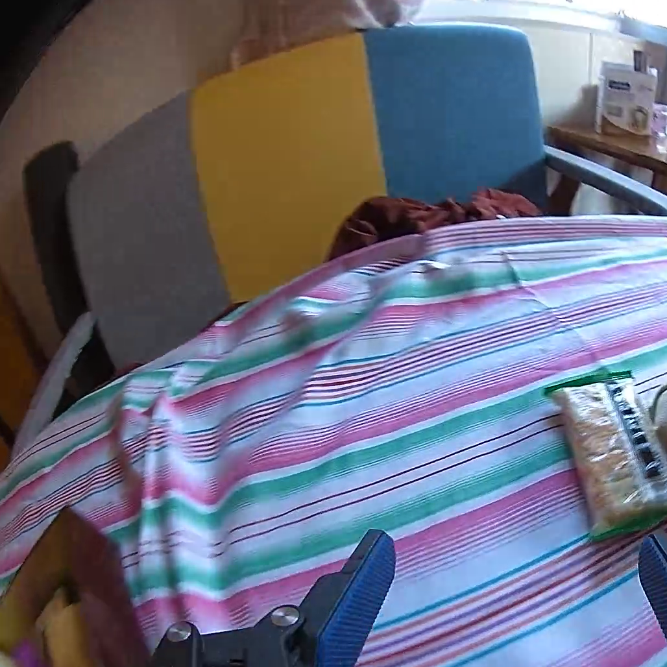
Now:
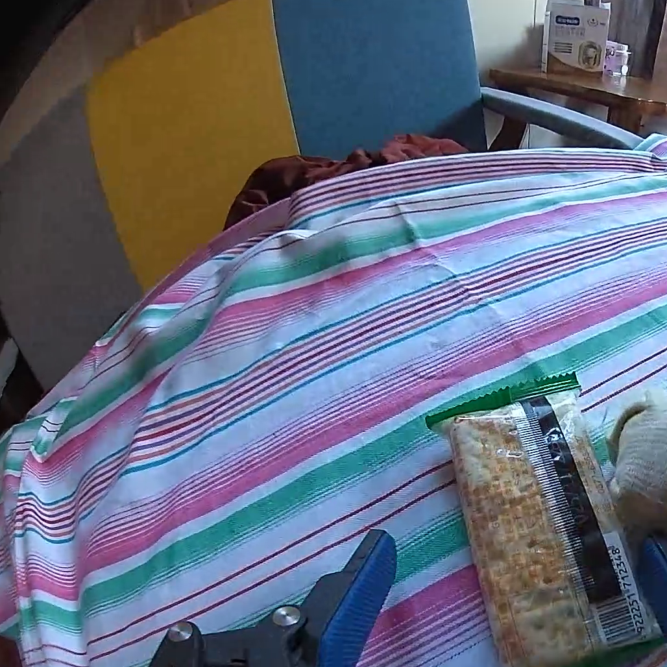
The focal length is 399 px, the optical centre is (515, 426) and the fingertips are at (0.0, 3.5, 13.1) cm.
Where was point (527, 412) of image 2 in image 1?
[605, 387]
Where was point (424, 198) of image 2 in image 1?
[522, 251]
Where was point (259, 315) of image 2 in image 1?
[409, 316]
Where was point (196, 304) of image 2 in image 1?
[351, 302]
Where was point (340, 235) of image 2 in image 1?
[467, 270]
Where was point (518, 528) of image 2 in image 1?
[603, 441]
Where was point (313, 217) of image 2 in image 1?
[439, 253]
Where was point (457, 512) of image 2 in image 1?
[562, 440]
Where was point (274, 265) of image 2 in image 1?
[420, 284]
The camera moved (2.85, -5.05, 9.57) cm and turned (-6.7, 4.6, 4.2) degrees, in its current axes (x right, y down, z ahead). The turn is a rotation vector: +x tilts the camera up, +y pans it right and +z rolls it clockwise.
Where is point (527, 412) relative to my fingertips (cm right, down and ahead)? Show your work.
In image 1: (605, 387)
Lens distortion: small
Corrected for the turn = (605, 387) rotated by (6.7, -4.6, -4.2) degrees = (568, 335)
Shift in y = 335 − 412 = -77 px
Pixels from centre = 335 − 426 = -91 px
Depth = (focal length × move down − pixels from centre × move ahead) / shift = (399 × (-5.05) − (-91) × 9.57) / (-77) = (-2014.95 − (-870.87)) / (-77) = -1144.08 / (-77) = 14.9 cm
Right of the camera = (x − centre x) × depth / focal length = (527 − 515) × 14.9 / 399 = 0.4 cm
Down from the camera = (y − centre y) × depth / focal length = (412 − 426) × 14.9 / 399 = -0.5 cm
From the fingertips = (right, down, depth) − fingertips = (0.4, -0.5, 14.9) − (0.0, 3.5, 13.1) = (0.4, -4.0, 1.8) cm
Would closing now pinch that exact spot? no
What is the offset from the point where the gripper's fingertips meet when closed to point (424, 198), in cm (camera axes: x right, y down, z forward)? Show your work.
In image 1: (522, 251)
Lens distortion: too large to triangulate
Depth ≈ 24.1 cm
Right of the camera ≈ -6.4 cm
Down from the camera ≈ -15.9 cm
From the fingertips = (right, down, depth) − fingertips = (-6.4, -15.9, 24.1) − (0.0, 3.5, 13.1) = (-6.4, -19.4, 11.0) cm
Would closing now pinch that exact spot? no
